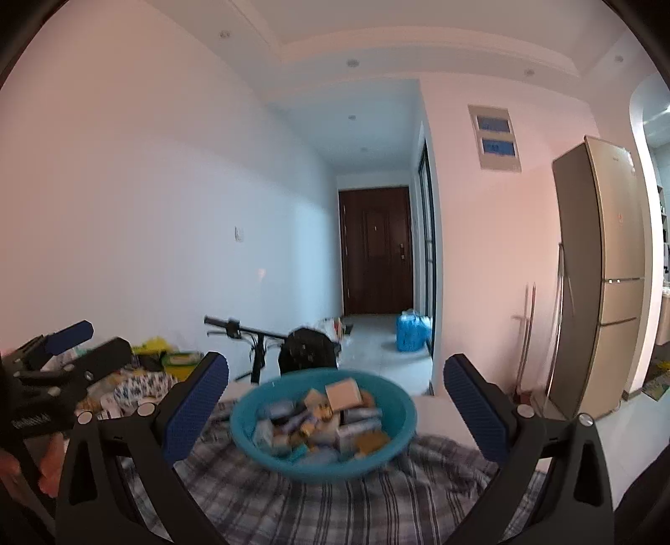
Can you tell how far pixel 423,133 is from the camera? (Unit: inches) ~77.2 inches.
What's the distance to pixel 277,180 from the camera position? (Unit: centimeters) ~204.8 centimeters.
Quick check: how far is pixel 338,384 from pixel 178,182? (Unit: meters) ~1.133 meters.
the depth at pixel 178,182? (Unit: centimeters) ~100.5 centimeters.
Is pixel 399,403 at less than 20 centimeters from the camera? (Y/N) N.
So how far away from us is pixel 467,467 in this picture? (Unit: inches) ~12.1 inches.
